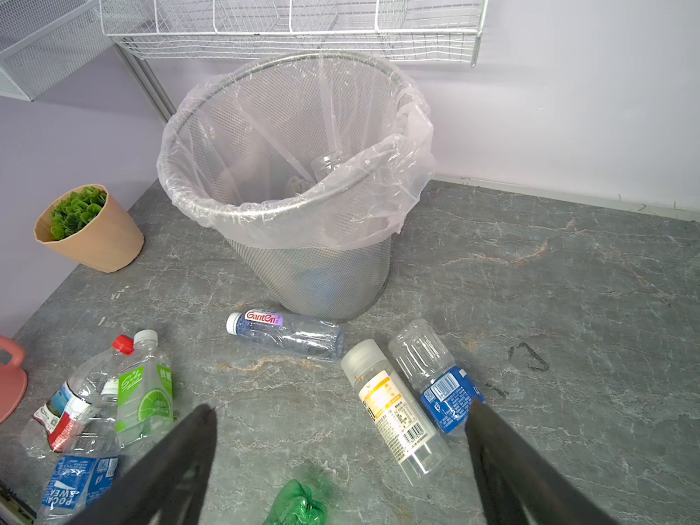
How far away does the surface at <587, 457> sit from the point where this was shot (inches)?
14.1 inches
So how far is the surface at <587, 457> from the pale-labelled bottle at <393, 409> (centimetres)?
22.9 centimetres
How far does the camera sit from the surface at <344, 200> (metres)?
0.246 metres
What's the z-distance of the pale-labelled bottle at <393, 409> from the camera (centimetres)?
35.3 centimetres
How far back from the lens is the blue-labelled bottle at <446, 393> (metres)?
0.353 metres
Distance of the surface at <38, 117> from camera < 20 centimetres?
no
